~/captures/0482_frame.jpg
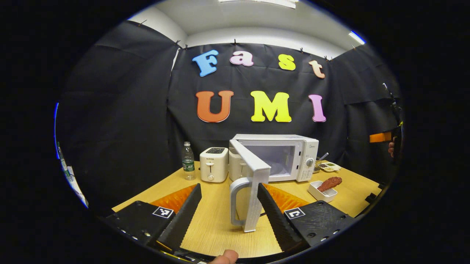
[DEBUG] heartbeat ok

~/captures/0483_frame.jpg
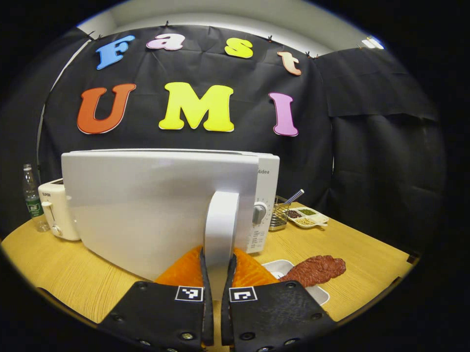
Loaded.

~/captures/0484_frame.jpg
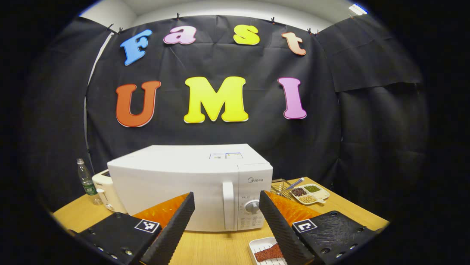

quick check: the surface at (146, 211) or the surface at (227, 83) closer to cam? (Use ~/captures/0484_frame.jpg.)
The surface at (146, 211).
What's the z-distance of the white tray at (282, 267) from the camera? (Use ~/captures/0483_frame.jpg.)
9.0 in.
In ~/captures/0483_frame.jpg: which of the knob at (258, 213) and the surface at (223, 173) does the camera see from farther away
The knob at (258, 213).
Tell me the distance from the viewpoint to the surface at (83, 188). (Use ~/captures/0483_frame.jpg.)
4.7 in.
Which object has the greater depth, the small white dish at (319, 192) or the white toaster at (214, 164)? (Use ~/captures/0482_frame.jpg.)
The white toaster.
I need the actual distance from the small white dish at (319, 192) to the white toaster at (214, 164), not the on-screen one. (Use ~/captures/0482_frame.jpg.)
17.7 in.
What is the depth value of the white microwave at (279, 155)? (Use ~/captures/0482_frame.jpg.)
22.3 in.
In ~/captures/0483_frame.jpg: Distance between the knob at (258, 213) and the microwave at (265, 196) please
1.4 in.
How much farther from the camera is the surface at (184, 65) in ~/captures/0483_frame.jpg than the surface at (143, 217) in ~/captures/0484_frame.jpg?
19.6 in.
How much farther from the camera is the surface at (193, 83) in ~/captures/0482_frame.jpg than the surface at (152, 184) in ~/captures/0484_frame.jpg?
25.2 in.
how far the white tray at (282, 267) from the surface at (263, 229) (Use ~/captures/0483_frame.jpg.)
3.7 in.
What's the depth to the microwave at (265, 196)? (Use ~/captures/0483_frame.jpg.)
10.3 in.
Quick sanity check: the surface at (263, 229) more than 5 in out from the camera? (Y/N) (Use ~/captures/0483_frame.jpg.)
Y.
